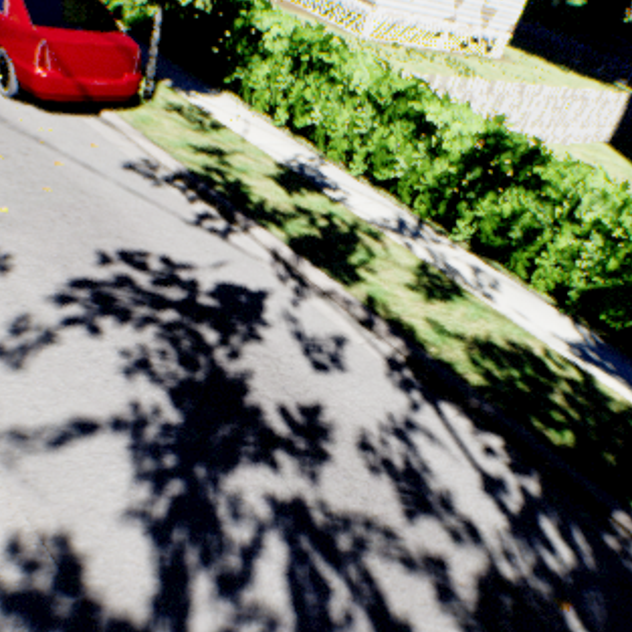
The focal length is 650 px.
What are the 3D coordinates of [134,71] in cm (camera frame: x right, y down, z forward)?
(-287, -381, 1049)

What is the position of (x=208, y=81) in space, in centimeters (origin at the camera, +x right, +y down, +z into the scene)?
(-218, -470, 1352)

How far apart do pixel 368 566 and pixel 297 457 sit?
1142mm

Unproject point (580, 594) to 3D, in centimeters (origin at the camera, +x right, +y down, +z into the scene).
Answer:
(214, 227, 510)

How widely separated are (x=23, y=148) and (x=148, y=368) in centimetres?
475

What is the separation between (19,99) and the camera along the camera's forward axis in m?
10.2

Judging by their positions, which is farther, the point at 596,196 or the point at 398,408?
the point at 596,196

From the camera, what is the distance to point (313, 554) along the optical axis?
4655 mm

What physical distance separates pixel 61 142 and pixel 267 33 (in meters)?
4.84

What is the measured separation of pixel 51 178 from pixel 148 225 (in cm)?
147

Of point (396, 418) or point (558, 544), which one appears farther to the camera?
point (396, 418)

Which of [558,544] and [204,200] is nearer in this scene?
[558,544]

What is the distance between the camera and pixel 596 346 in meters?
8.76

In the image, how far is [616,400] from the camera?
7.67 m

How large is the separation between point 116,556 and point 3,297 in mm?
3071

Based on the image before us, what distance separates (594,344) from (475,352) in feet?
7.25

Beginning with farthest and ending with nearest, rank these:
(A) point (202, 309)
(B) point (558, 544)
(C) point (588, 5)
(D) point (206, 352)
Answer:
(C) point (588, 5)
(A) point (202, 309)
(D) point (206, 352)
(B) point (558, 544)

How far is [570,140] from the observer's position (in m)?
19.6

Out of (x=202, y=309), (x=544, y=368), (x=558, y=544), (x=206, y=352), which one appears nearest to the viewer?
(x=558, y=544)

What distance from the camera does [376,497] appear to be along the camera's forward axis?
17.5ft

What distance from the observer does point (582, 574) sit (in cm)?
529

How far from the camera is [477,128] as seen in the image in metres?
10.1

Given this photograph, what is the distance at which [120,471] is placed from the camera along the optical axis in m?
4.78
